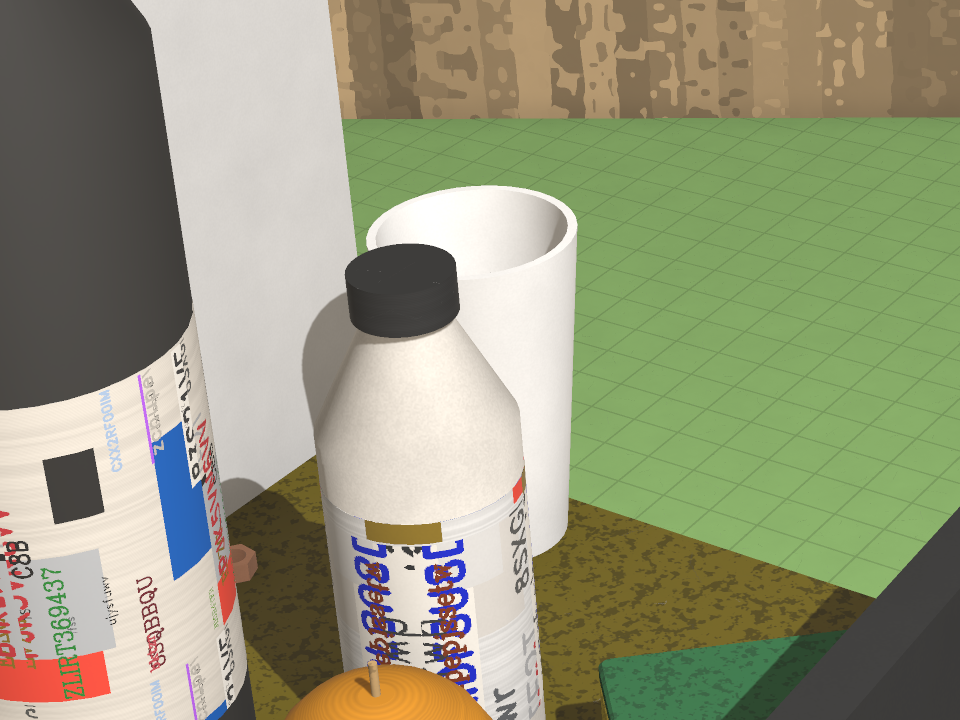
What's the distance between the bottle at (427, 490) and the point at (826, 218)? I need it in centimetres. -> 233.2
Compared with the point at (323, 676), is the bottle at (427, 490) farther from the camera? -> No
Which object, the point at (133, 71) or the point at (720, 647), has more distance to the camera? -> point at (720, 647)
